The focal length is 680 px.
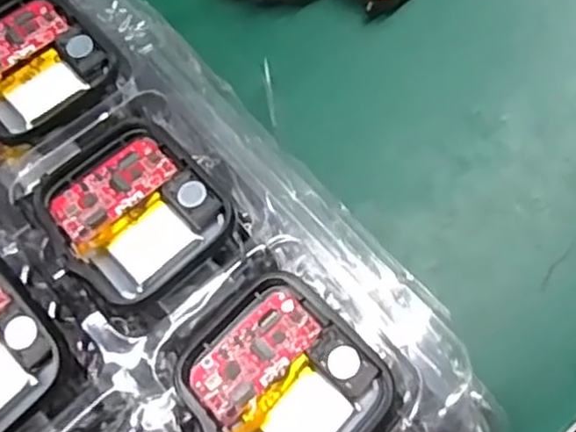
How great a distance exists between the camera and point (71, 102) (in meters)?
0.186

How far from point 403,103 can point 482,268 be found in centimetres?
7.1

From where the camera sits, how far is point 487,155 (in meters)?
0.247

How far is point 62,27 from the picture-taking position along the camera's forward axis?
7.62 inches

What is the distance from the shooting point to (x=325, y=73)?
0.265 metres

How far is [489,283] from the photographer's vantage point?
0.233 meters

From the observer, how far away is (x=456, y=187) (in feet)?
0.804

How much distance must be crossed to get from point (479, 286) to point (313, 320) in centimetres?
9.2

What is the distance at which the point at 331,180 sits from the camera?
0.813ft

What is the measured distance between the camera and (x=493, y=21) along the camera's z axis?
10.37 inches

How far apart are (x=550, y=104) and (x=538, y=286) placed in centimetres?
7.2

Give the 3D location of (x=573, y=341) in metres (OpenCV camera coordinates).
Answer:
(0.098, 0.042, 0.225)

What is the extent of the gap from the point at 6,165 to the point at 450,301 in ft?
0.473

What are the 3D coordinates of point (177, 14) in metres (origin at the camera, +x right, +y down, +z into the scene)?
(-0.044, -0.083, 0.276)

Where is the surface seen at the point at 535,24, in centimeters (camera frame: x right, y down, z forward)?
(10.2, -7.9, 26.1)

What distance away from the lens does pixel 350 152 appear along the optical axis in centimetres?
25.1

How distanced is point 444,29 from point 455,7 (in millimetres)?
11
